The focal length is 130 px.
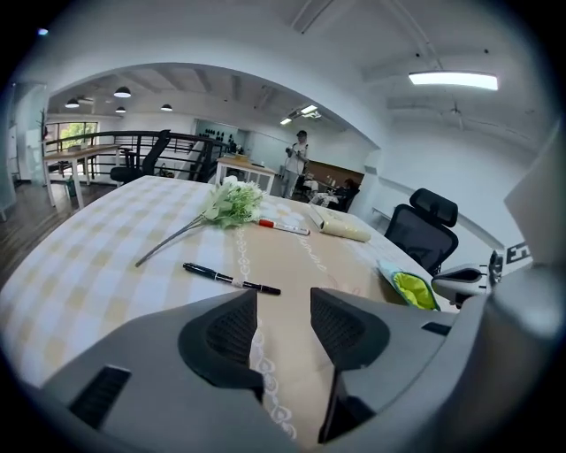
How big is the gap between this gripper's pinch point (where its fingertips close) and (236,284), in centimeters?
10.8

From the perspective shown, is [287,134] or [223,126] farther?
[287,134]

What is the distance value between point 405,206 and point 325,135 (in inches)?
198.46

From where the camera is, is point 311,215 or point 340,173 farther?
point 340,173

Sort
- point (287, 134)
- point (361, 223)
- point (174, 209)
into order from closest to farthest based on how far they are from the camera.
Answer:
point (174, 209)
point (361, 223)
point (287, 134)

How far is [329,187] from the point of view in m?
3.954

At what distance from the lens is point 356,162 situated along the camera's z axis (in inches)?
136.80

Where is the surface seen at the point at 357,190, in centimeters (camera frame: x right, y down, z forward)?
(193.5, -89.8, 314.4)

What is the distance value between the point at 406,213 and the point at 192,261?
1288 millimetres

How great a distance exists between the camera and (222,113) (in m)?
3.694

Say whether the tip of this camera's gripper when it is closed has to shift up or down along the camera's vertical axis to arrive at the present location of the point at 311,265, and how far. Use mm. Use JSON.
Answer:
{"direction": "down", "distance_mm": 32}

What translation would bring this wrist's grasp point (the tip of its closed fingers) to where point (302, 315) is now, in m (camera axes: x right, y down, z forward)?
(0.019, 0.073, 0.055)

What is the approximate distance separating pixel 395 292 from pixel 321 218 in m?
0.308

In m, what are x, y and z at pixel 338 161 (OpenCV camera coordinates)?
(1.865, -2.156, 4.075)

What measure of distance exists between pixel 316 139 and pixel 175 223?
609.5 centimetres

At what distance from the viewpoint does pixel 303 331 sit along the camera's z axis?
144 mm

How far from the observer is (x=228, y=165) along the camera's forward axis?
5.527ft

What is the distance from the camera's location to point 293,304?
0.582 feet

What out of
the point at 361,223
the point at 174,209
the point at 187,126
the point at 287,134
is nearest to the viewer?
the point at 174,209

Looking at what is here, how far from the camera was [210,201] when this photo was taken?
0.274 metres

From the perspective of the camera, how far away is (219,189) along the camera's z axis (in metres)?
0.276

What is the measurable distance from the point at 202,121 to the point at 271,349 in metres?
5.868

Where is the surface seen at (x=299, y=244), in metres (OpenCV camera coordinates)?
(0.041, 0.048, 0.330)

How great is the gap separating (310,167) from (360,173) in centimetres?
228.2

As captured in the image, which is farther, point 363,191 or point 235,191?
point 363,191

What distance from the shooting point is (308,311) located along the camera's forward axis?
172 millimetres

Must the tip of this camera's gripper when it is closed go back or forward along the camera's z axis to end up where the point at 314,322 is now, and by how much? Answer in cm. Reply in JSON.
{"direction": "back", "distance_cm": 1.9}
